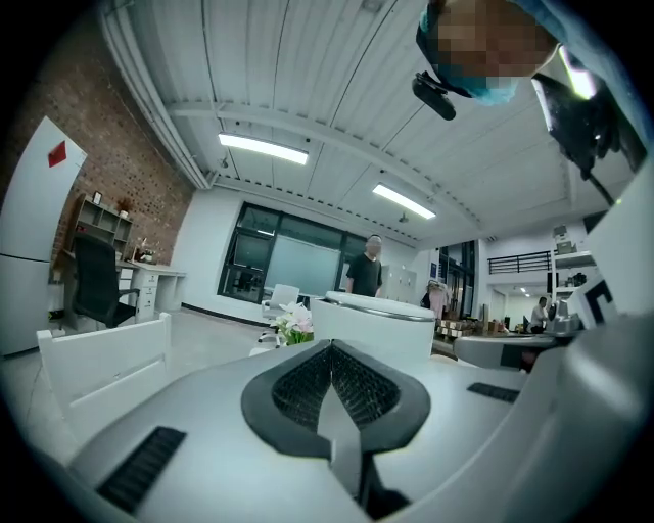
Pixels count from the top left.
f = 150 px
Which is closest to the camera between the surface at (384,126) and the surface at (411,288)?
The surface at (384,126), by the look of it.

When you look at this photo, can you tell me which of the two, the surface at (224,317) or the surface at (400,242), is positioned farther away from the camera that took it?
It would be the surface at (400,242).

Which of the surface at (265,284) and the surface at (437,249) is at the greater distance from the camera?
That's the surface at (437,249).

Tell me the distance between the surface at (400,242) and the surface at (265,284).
approx 3.6 m

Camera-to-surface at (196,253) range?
It's roughly 2.5 m from the lens.

